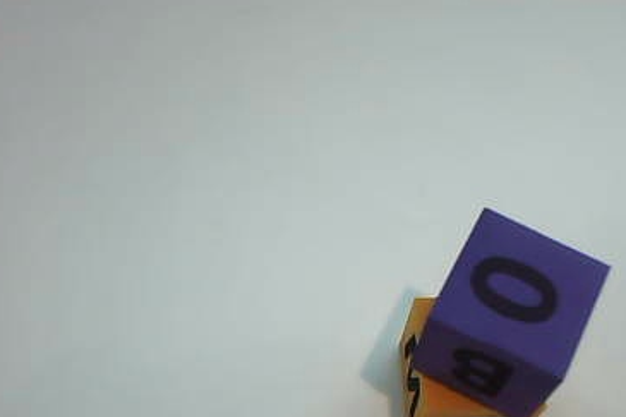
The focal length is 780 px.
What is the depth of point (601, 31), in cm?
46.9
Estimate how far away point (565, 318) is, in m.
0.274
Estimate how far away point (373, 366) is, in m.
0.365
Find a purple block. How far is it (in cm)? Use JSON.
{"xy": [518, 296], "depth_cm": 27.6}
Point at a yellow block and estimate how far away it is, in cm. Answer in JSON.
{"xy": [443, 416], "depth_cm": 31.5}
